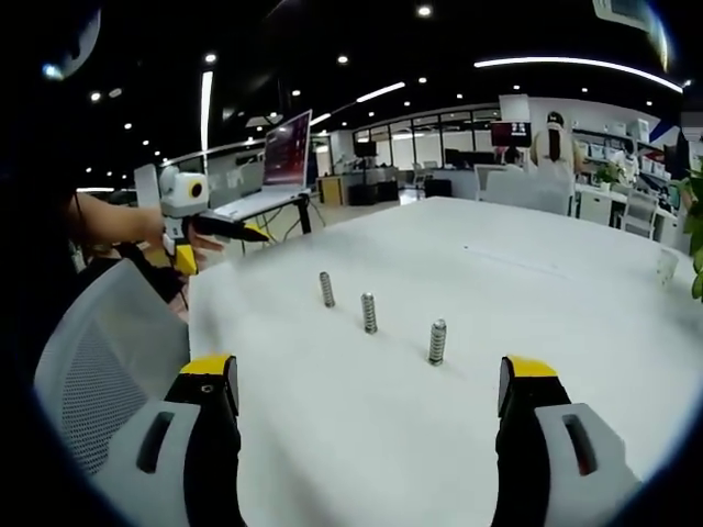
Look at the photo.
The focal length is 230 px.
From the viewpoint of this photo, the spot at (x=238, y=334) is 0.31 meters away.
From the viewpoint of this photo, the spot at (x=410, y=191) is 5.71 meters away.
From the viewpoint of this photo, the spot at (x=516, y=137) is 2.38 meters away.
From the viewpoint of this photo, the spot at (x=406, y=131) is 5.71 meters away.
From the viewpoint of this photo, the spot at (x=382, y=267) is 0.48 meters away.
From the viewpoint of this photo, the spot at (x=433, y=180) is 4.58 meters away.
